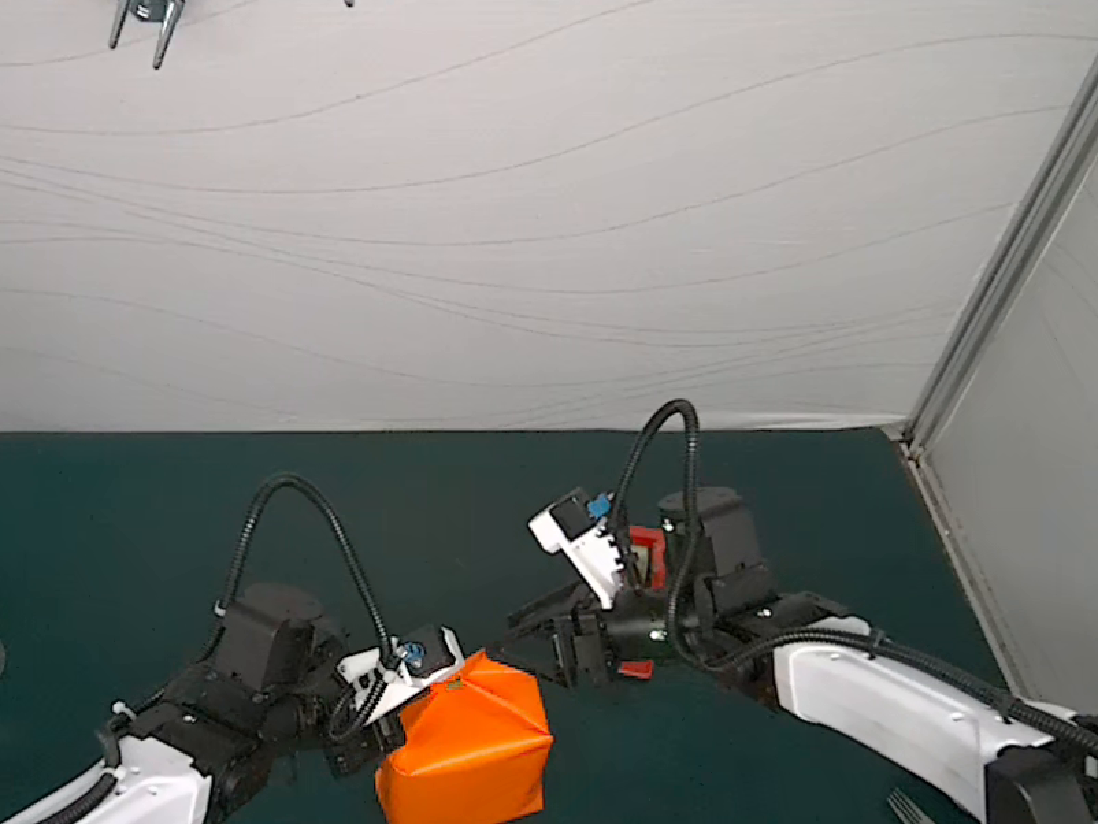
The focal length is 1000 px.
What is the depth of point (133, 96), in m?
0.941
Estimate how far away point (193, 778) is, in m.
0.597
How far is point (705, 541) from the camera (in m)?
0.715
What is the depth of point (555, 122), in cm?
95.8
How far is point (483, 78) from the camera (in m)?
0.923
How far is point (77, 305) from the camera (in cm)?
112.0
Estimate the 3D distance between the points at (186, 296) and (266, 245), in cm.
11.1
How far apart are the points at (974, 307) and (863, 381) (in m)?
0.145
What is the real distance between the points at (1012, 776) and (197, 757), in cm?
44.1
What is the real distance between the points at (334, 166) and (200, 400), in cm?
35.9
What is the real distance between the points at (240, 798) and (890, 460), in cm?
96.0
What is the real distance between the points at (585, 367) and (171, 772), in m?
0.783
